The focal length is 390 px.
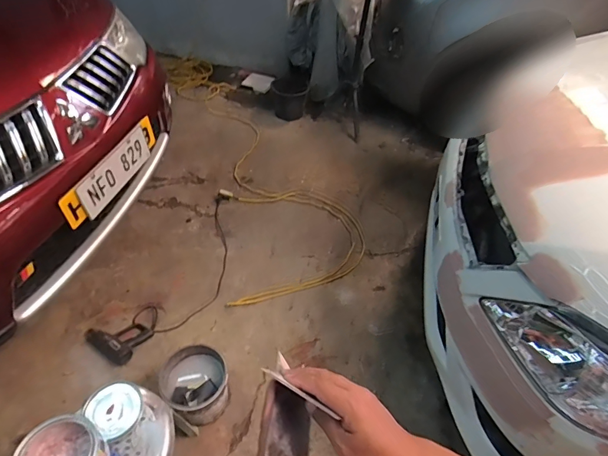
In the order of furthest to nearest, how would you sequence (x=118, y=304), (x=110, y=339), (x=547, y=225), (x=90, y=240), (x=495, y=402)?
(x=118, y=304), (x=110, y=339), (x=90, y=240), (x=547, y=225), (x=495, y=402)

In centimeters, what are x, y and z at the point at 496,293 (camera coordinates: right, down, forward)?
(52.9, 17.9, 106.8)

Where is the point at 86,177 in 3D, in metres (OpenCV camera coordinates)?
(-0.714, -0.168, 1.279)

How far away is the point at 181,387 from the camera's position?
4.607 ft

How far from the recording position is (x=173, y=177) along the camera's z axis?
2.476 m

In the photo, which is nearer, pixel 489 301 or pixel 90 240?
pixel 489 301

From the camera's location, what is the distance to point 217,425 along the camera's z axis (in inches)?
57.86

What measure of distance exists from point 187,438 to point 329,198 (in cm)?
151.1

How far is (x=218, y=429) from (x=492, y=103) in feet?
5.288

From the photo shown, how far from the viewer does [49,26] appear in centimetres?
211.4

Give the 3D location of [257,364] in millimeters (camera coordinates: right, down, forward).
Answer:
(-201, 585, 1667)

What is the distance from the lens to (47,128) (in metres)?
1.174

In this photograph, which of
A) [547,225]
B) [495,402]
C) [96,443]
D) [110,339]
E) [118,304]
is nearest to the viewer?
[96,443]

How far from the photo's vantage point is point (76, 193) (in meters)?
1.243

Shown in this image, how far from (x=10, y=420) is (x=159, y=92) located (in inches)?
57.10

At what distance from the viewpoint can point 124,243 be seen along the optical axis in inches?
80.95

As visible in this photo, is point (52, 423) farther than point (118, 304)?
No

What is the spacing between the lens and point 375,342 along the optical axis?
1.740m

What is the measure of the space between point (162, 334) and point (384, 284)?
1095mm

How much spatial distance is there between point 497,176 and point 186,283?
1477 millimetres

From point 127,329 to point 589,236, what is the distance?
5.889 feet

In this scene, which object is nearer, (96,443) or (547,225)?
(96,443)

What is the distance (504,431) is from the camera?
1049 mm
